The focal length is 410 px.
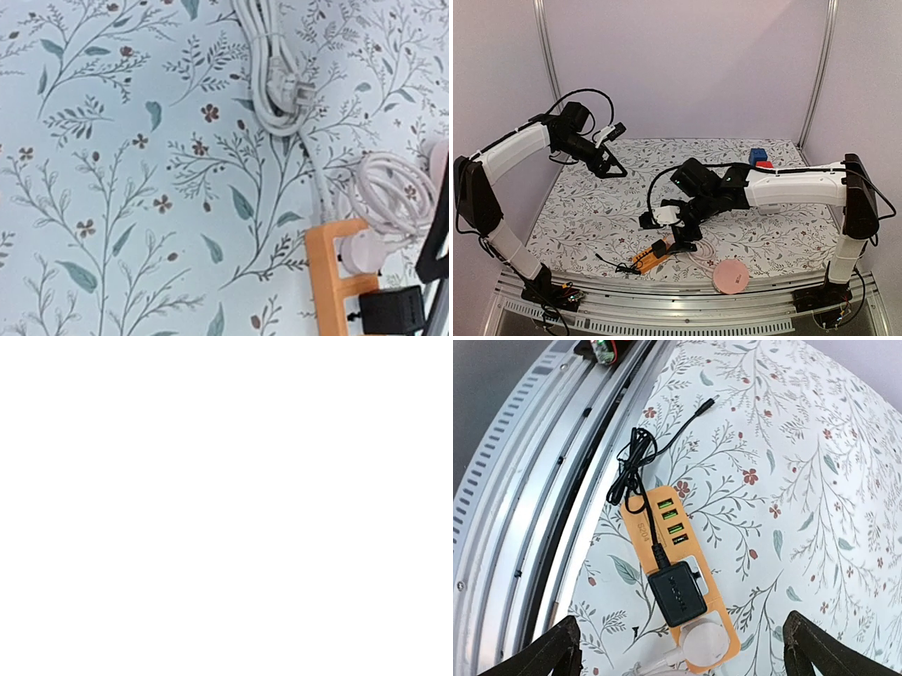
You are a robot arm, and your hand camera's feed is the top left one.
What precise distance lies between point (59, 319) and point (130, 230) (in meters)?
0.086

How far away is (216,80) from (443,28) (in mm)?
401

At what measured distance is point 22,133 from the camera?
0.300m

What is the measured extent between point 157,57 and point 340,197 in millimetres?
212

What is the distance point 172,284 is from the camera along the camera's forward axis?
30.2cm

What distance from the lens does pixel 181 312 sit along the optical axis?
29.8cm

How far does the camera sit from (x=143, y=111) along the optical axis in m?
0.341

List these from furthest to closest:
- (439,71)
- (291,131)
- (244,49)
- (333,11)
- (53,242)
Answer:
(439,71) → (333,11) → (244,49) → (291,131) → (53,242)

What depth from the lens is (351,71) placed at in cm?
43.7

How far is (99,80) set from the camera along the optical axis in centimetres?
33.6

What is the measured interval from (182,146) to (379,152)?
194 mm

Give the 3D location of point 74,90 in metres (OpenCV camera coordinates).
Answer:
(-0.125, -0.065, 0.326)

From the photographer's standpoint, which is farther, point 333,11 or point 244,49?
point 333,11

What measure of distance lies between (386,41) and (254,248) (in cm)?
32.1

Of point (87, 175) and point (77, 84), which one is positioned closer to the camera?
point (87, 175)

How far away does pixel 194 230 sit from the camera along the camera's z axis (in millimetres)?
322

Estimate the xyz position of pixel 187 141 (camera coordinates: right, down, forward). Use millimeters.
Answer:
(-31, -22, 344)

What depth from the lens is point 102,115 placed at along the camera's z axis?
1.072 feet

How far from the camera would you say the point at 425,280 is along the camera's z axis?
0.221m

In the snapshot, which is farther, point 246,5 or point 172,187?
point 246,5

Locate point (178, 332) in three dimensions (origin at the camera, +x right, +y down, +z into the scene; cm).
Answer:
(-3.3, 12.4, 29.1)

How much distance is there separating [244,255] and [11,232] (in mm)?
183

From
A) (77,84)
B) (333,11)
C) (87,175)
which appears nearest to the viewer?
(87,175)
